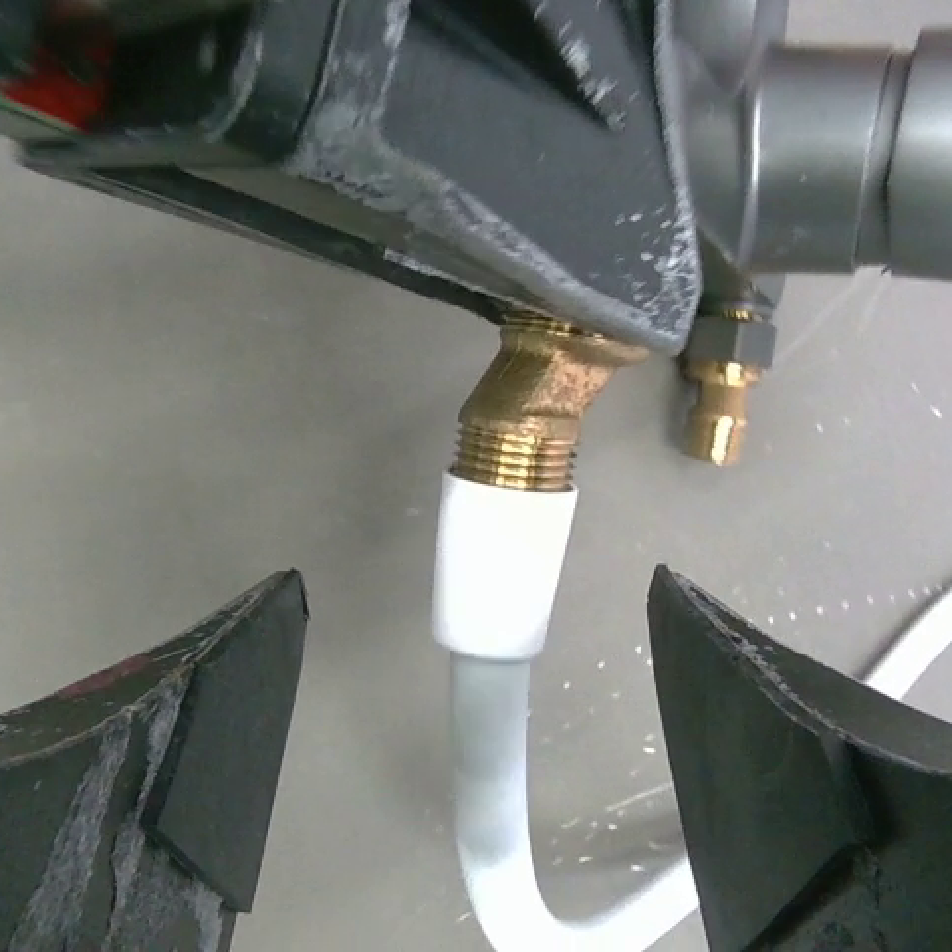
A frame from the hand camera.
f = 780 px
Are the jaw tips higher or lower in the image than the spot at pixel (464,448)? lower
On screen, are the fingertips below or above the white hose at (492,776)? above
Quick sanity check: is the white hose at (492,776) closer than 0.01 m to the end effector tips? nope
